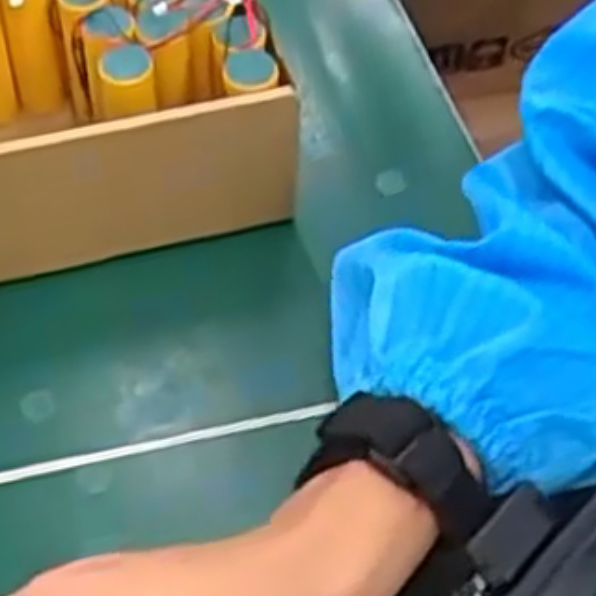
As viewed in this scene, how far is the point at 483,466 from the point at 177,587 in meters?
0.10

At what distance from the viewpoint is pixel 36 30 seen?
1.632ft

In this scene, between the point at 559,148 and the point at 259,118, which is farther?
the point at 259,118

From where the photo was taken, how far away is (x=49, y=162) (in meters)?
0.43

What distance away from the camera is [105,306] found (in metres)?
0.48

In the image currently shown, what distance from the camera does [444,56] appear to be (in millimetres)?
928

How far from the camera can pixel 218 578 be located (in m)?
0.30

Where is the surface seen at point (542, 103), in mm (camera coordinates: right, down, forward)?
(81, -65, 392)

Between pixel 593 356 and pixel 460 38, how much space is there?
0.61 m

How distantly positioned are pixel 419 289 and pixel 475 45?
0.60 m

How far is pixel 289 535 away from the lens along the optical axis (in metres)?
0.32

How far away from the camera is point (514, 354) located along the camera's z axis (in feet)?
1.15

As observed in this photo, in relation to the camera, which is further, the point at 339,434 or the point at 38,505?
the point at 38,505

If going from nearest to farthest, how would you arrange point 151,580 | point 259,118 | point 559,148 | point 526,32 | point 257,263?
point 151,580 → point 559,148 → point 259,118 → point 257,263 → point 526,32

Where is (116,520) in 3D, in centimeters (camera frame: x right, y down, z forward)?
(-6.5, 7.9, 42.2)

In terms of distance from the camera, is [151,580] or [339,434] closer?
[151,580]

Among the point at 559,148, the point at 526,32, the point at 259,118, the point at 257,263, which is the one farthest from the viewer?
the point at 526,32

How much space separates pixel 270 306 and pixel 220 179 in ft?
0.18

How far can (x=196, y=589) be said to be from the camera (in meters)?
0.30

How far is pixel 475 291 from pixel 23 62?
25.2cm

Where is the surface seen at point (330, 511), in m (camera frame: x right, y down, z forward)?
(0.009, 0.058, 0.325)

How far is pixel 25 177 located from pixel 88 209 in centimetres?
3.1

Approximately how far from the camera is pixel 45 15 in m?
0.49
